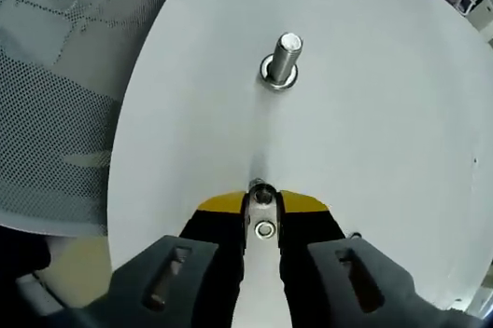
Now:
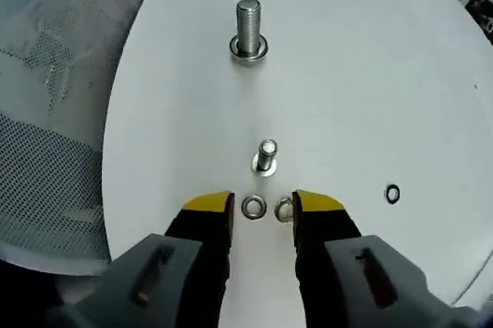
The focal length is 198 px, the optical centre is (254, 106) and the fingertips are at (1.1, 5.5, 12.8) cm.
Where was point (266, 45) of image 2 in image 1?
[296, 73]
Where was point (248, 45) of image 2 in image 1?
[278, 74]
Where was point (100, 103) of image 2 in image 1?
[122, 63]
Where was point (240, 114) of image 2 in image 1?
[252, 139]
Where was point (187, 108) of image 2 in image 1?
[204, 117]
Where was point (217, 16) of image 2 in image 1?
[256, 17]
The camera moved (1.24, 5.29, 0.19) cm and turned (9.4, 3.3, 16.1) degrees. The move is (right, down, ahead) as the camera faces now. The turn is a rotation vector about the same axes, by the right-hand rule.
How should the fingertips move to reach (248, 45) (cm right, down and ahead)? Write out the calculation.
In image 1: (278, 74)
Lens distortion: small
Corrected for the turn = (278, 74) rotated by (-9.4, -3.3, -16.1) degrees = (261, 103)
Shift in y = 103 − 45 = 58 px
Pixels from centre = 103 − 106 = -3 px
Depth = (focal length × move down − pixels from centre × move ahead) / shift = (198 × 5.29 − (-3) × 0.19) / 58 = (1047.42 − (-0.57)) / 58 = 1047.99 / 58 = 18.1 cm
Right of the camera ≈ -0.6 cm
Down from the camera ≈ -5.9 cm
From the fingertips = (right, down, depth) − fingertips = (-0.6, -5.9, 18.1) − (1.1, 5.5, 12.8) = (-1.7, -11.4, 5.3) cm
Between the fingers? no
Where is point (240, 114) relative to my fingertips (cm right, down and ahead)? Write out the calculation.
In image 1: (252, 139)
Lens distortion: small
Corrected for the turn = (252, 139) rotated by (-9.4, -3.3, -16.1) degrees = (255, 174)
Shift in y = 174 − 114 = 60 px
Pixels from centre = 174 − 106 = 68 px
Depth = (focal length × move down − pixels from centre × move ahead) / shift = (198 × 5.29 − 68 × 0.19) / 60 = (1047.42 − 12.92) / 60 = 1034.5 / 60 = 17.2 cm
Right of the camera = (x − centre x) × depth / focal length = (240 − 254) × 17.2 / 198 = -1.2 cm
Down from the camera = (y − centre y) × depth / focal length = (114 − 106) × 17.2 / 198 = 0.7 cm
From the fingertips = (right, down, depth) − fingertips = (-1.2, 0.7, 17.2) − (1.1, 5.5, 12.8) = (-2.3, -4.8, 4.4) cm
Between the fingers? no
